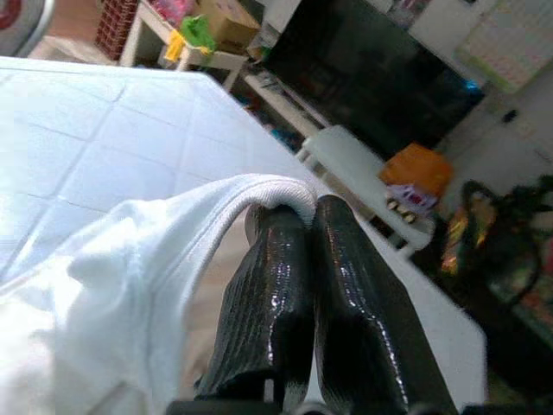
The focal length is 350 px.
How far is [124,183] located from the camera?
40.9 cm

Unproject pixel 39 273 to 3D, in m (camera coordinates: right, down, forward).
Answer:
(-0.190, 0.057, 0.281)

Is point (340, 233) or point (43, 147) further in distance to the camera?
point (43, 147)

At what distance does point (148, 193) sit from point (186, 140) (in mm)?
150

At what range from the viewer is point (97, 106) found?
1.564 ft

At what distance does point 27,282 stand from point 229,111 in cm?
50.4

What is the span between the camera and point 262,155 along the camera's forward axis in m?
0.644

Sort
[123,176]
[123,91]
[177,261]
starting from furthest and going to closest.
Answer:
[123,91], [123,176], [177,261]

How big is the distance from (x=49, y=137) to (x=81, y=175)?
61 mm

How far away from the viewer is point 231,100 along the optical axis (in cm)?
74.5

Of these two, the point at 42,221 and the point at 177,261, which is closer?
the point at 177,261

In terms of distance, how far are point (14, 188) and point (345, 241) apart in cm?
36.1

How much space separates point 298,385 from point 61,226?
0.331 metres

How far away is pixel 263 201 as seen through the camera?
8.7 cm

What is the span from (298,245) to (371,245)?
0.016 m

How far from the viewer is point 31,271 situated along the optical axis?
11.11 inches

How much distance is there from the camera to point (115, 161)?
0.424 metres

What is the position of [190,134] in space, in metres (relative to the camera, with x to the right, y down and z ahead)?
(-0.137, -0.109, 0.560)

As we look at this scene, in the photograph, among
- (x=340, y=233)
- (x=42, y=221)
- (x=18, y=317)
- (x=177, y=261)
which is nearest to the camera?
(x=340, y=233)

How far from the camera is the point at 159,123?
0.533 m

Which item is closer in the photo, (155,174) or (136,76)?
(155,174)

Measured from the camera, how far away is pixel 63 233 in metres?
0.321

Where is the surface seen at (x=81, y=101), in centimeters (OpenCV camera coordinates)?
(-25.8, -13.4, 46.5)
